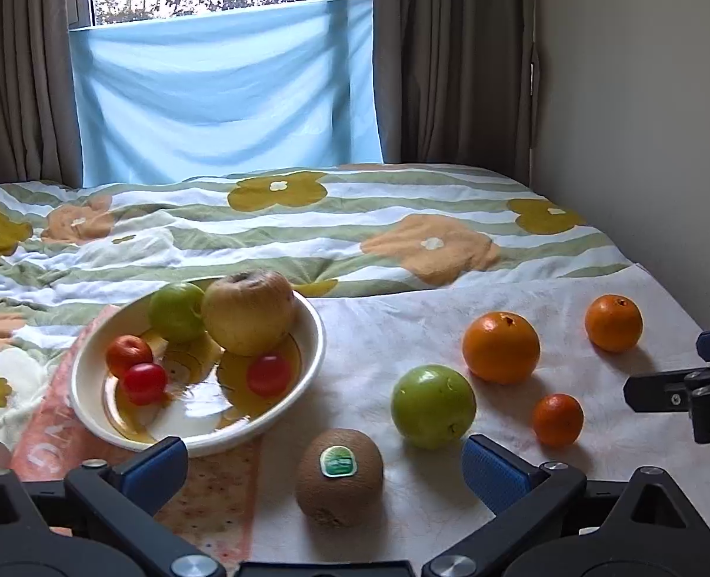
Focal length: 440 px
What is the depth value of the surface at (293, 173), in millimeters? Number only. 1237
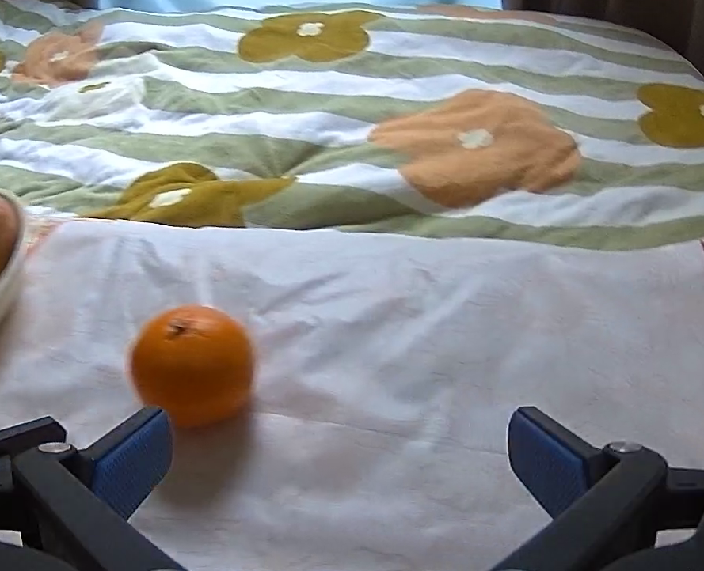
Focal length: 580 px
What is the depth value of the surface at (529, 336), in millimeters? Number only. 298
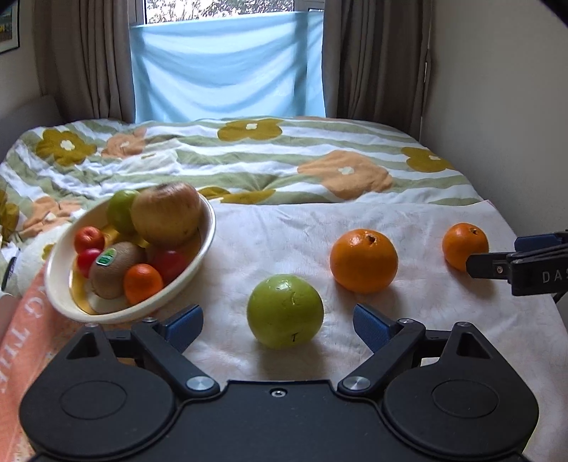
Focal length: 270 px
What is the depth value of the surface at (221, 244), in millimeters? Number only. 272
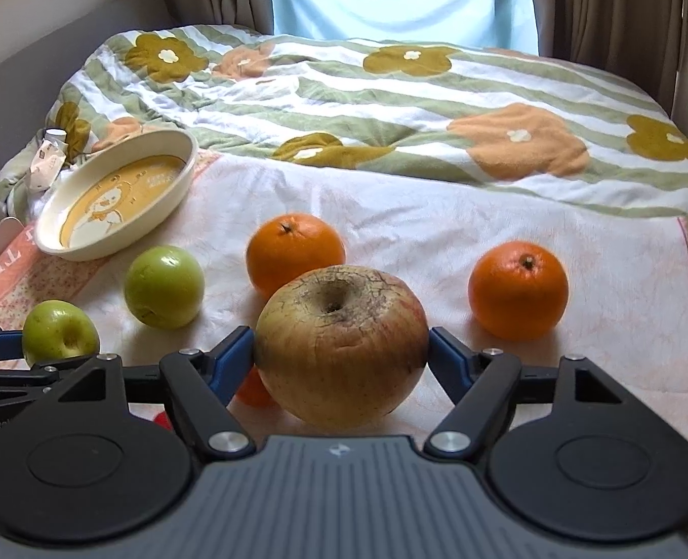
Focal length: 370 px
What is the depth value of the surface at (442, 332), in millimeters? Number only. 129
